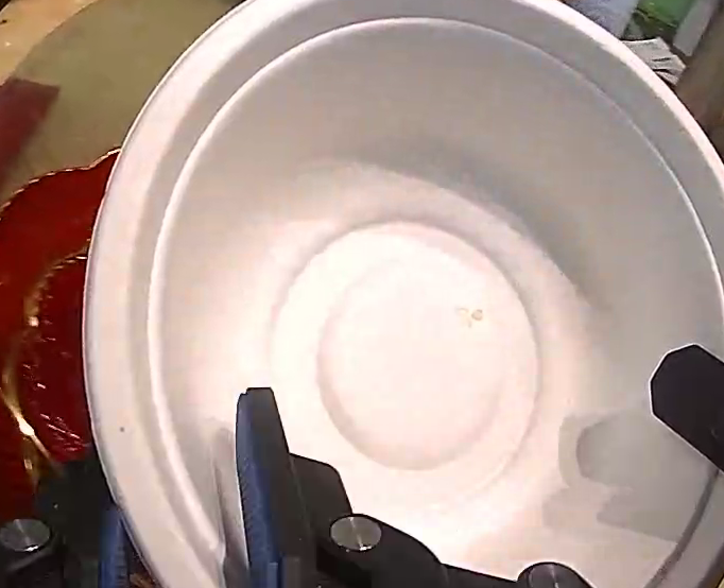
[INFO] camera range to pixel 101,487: 85 mm
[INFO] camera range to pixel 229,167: 119 mm
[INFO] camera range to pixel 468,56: 141 mm
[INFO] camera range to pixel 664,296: 156 mm
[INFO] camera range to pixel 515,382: 164 mm
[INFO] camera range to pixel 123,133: 350 mm
